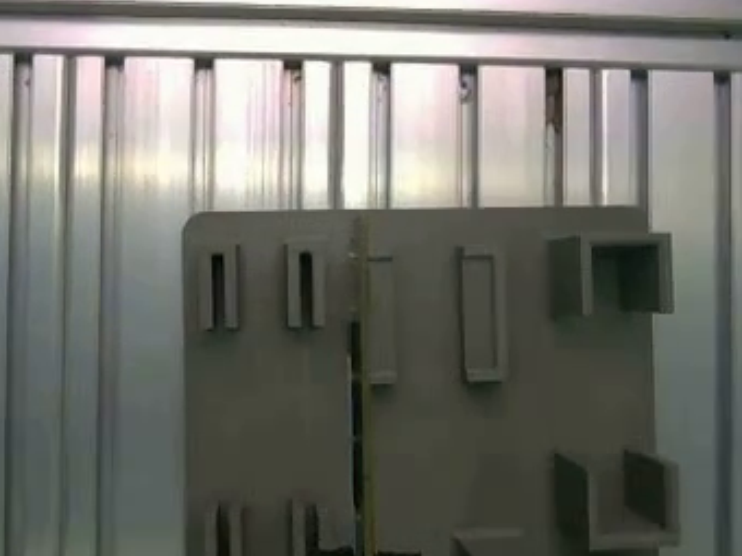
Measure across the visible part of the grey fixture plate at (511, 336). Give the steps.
Actual span ≈ 20.6 cm
Edges: (186, 435), (653, 431)
Apparent span = √((653 - 186)² + (435 - 431)²) = 467 px
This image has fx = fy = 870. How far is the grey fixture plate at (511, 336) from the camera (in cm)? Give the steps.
Distance = focal length · actual span / apparent span = 870 · 20.6 / 467 = 38.4 cm
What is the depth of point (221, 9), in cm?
38.9
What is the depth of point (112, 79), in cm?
39.0
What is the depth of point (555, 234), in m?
0.384
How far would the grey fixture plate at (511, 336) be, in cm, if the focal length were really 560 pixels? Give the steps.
Distance = focal length · actual span / apparent span = 560 · 20.6 / 467 = 24.7 cm
